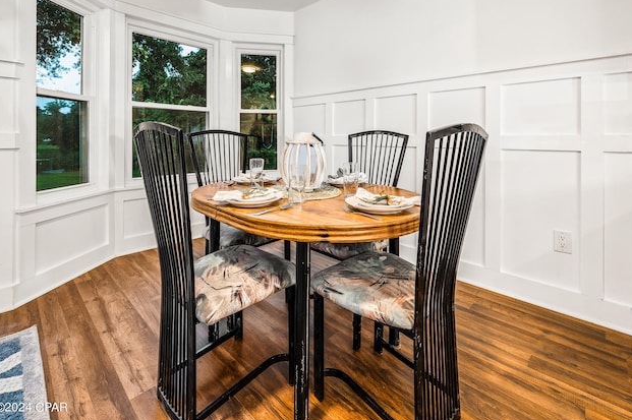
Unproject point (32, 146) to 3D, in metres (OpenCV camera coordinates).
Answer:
(-1.82, -0.41, 2.24)

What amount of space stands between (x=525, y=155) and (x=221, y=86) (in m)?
2.98

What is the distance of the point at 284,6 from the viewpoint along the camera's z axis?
3.67m

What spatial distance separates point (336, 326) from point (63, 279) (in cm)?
205

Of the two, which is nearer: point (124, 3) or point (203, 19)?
point (124, 3)

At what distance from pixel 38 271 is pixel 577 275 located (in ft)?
11.4

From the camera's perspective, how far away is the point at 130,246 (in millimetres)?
3210

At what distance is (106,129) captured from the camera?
2.93 metres

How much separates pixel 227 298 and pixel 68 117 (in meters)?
2.40

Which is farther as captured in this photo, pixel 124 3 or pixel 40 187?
pixel 124 3

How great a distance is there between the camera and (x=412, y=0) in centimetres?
271

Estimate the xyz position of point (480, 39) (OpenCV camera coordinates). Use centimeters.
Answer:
(113, -117, 235)

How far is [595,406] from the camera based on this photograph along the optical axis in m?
1.34

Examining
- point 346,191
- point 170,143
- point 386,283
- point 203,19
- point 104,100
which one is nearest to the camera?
point 170,143

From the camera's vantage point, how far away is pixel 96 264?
2863 mm

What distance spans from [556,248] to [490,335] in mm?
759

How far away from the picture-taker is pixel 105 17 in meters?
2.83

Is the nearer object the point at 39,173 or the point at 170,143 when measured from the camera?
the point at 170,143

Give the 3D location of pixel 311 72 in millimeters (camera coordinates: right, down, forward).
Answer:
(-42, -1466, 3689)

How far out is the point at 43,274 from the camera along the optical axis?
2.37 m

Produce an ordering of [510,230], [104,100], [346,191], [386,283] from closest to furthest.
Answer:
[386,283]
[346,191]
[510,230]
[104,100]

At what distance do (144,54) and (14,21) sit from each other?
1257 millimetres

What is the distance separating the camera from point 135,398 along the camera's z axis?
4.58ft
